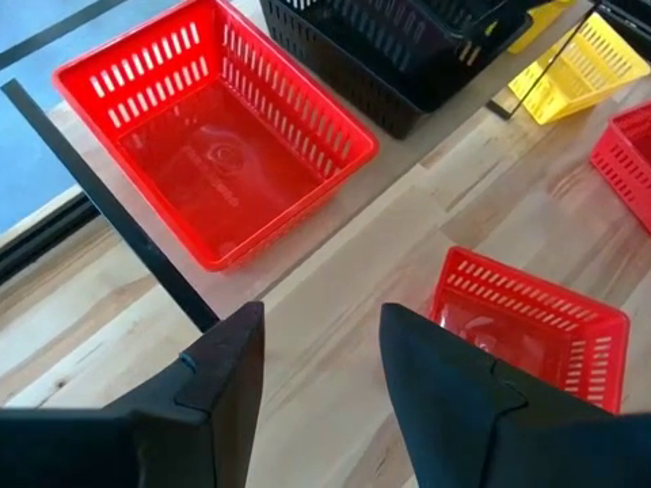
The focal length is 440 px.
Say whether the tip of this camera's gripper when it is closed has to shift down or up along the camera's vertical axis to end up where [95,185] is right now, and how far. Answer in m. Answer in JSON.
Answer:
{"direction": "up", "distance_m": 0.052}

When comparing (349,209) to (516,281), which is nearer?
(349,209)

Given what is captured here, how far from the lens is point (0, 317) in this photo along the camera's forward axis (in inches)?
14.44

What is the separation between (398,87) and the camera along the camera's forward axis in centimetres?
29.7

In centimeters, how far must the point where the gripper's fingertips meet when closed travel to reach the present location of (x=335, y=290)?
30.7

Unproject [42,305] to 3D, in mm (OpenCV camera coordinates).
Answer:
(-256, 56, 375)

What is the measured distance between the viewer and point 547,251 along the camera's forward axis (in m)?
0.455

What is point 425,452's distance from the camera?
8.3 centimetres

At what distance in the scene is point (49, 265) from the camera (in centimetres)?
38.9

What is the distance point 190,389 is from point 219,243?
20.7 centimetres

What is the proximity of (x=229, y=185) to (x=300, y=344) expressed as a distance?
0.573 ft

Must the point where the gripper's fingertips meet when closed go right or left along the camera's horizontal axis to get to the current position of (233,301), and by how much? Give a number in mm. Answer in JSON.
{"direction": "left", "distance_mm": 54}

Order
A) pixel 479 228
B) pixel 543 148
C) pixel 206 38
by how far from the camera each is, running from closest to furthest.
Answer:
pixel 206 38 < pixel 479 228 < pixel 543 148

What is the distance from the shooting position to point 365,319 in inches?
16.08

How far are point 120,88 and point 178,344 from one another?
0.722 ft

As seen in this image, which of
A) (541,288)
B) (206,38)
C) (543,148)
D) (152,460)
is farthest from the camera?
(543,148)

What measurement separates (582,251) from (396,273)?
193 millimetres

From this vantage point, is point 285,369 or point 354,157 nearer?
point 354,157

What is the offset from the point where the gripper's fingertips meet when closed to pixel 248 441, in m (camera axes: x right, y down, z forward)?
(-0.016, 0.018, -0.027)

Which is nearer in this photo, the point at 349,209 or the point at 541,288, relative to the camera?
the point at 349,209

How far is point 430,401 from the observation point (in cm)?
7.9

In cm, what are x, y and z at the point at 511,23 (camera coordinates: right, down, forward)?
(13.2, -15.7, 32.3)

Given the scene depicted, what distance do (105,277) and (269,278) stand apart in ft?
0.714

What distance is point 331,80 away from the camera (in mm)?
321

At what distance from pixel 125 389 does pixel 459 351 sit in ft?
1.171

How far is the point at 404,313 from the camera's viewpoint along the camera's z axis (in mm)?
98

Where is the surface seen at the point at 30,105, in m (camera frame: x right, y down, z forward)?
(-0.178, -0.084, 0.250)
